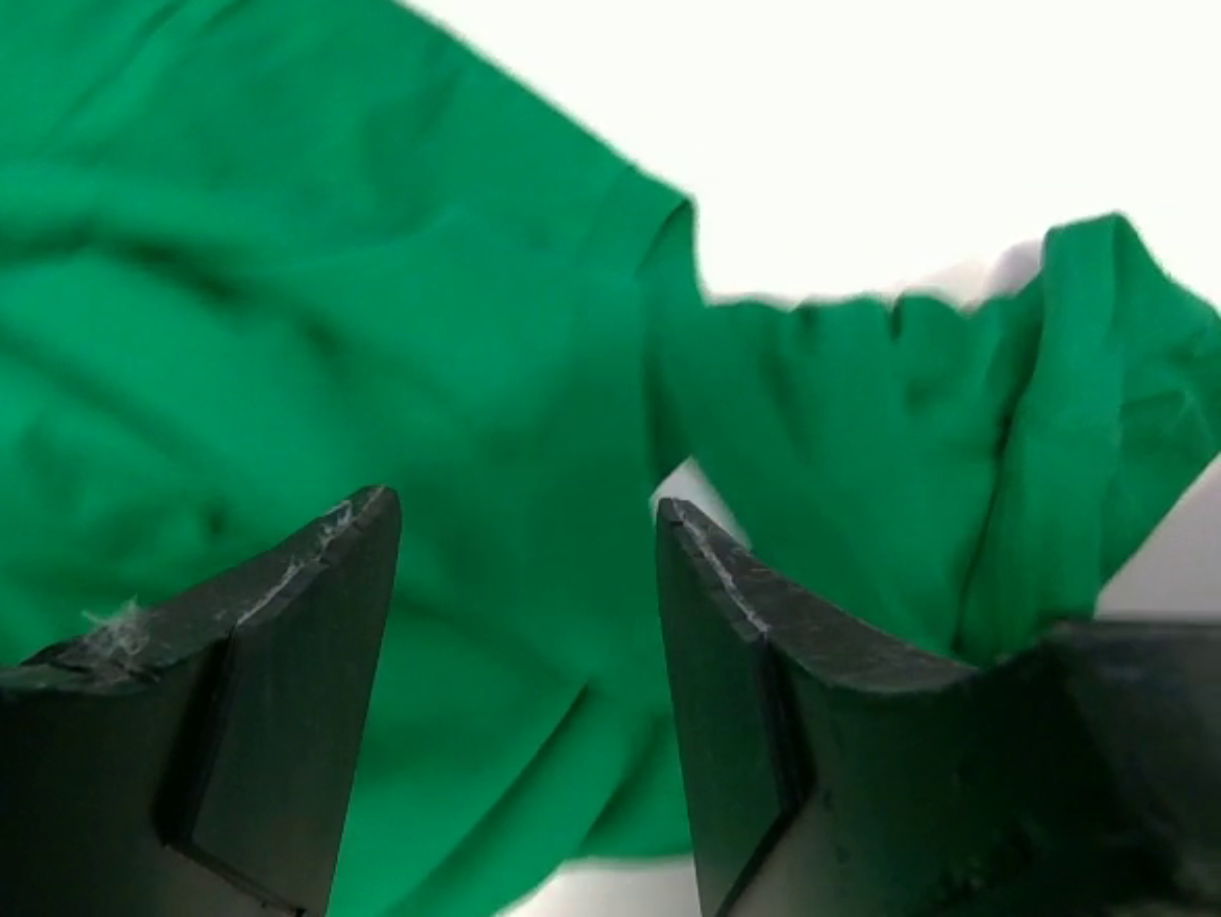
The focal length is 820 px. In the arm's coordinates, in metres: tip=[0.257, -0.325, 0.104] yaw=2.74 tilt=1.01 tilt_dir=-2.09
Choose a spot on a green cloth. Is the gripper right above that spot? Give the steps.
Green cloth: pixel (246, 255)
Spot straight below the gripper: (489, 517)
Gap right in the image ≈ -0.061 m
Gap up in the image ≈ 0.063 m
Image right, in the arm's axes = (cos(yaw), sin(yaw)) = (cos(2.74), sin(2.74)) = (-0.920, 0.391)
Image up, in the arm's axes = (-sin(yaw), cos(yaw)) = (-0.391, -0.920)
Move = gap right × image right + gap up × image up = -0.061 × (-0.920, 0.391) + 0.063 × (-0.391, -0.920) = (0.031, -0.082) m
Target = tip + move = (0.257, -0.325) + (0.031, -0.082) = (0.288, -0.407) m
Distance to move = √(0.031² + (-0.082)²) = 0.088 m
Lined up (within 0.02 m)? 0.088 ≥ 0.02, so no
